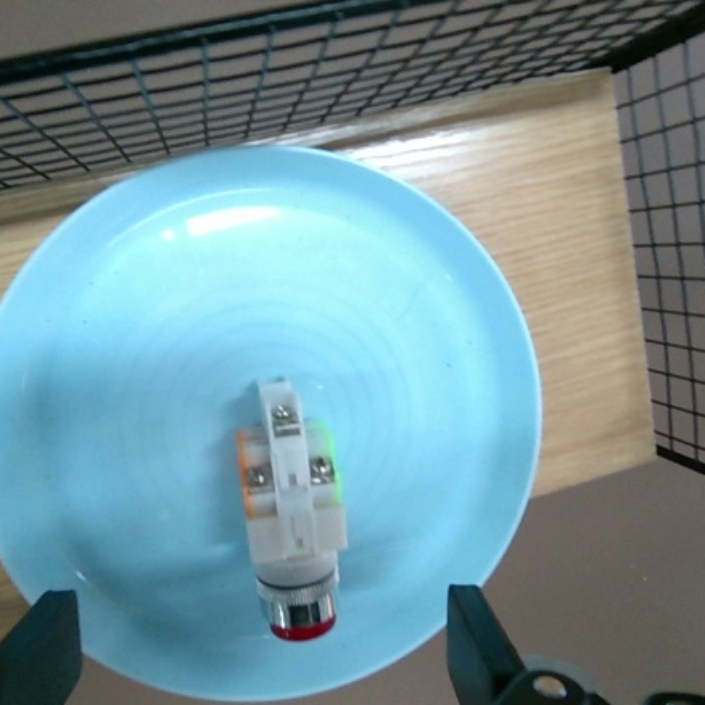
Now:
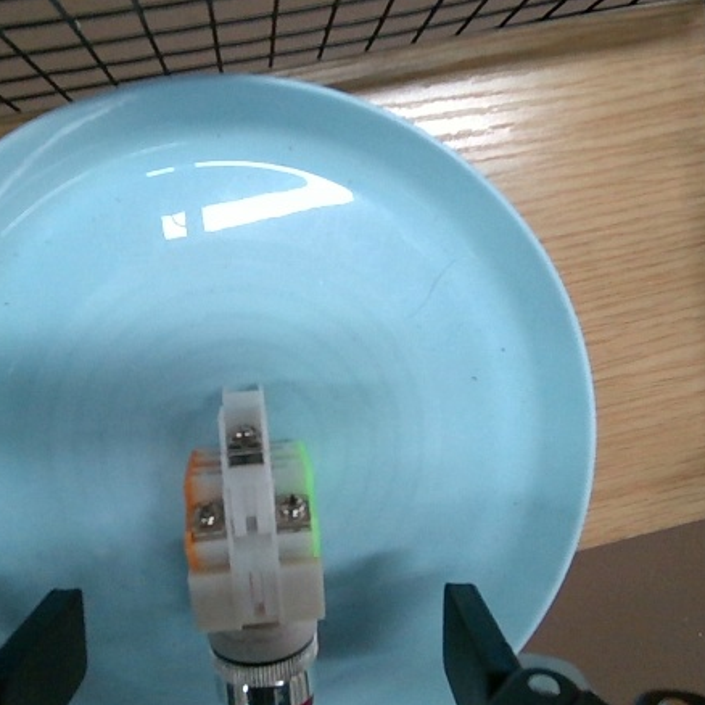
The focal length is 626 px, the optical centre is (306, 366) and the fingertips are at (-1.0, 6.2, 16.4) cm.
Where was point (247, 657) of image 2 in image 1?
[286, 582]
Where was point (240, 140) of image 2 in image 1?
[261, 190]
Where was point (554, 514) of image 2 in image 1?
[513, 468]
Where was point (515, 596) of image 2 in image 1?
[485, 533]
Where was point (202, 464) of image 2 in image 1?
[248, 438]
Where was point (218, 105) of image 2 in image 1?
[247, 165]
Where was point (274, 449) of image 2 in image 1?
[305, 424]
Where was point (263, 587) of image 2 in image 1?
[302, 526]
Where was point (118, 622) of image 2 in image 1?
[177, 569]
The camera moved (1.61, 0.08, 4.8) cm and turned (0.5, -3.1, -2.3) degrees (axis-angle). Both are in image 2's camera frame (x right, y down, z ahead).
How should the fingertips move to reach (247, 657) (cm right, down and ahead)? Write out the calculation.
Same point in image 1: (286, 582)
Lens distortion: small
Without the rotation = (286, 582) rotated by (-0.5, 3.1, 2.3) degrees = (311, 588)
Parallax in y = 588 - 657 = -69 px
Pixels from centre = 588 - 366 = 222 px
Depth = (focal length * move down - pixels from centre * move ahead) / parallax = (626 * 0.08 - 222 * 4.8) / (-69) = (50.08 - 1065.6) / (-69) = -1015.52 / (-69) = 14.7 cm
Right of the camera = (x - centre x) * depth / focal length = (247 - 306) * 14.7 / 626 = -1.4 cm
Down from the camera = (y - centre y) * depth / focal length = (657 - 366) * 14.7 / 626 = 6.8 cm
Offset = (right, down, depth) - fingertips = (-1.4, 6.8, 14.7) - (-1.0, 6.2, 16.4) = (-0.4, 0.6, -1.7) cm
If I closed now, would that point be between the fingertips? yes
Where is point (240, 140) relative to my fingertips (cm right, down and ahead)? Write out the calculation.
Same point in image 1: (261, 190)
Lens distortion: small
Without the rotation = (261, 190) rotated by (-0.5, 3.1, 2.3) degrees = (302, 195)
Parallax in x = 302 - 240 = 62 px
Pixels from centre = 302 - 306 = -4 px
Depth = (focal length * move right - pixels from centre * move ahead) / parallax = (626 * 1.61 - (-4) * 4.8) / 62 = (1007.86 - (-19.2)) / 62 = 1027.06 / 62 = 16.6 cm
Right of the camera = (x - centre x) * depth / focal length = (240 - 306) * 16.6 / 626 = -1.8 cm
Down from the camera = (y - centre y) * depth / focal length = (140 - 366) * 16.6 / 626 = -6.0 cm
Offset = (right, down, depth) - fingertips = (-1.8, -6.0, 16.6) - (-1.0, 6.2, 16.4) = (-0.8, -12.2, 0.2) cm
If I closed now, would that point be between the fingertips? no
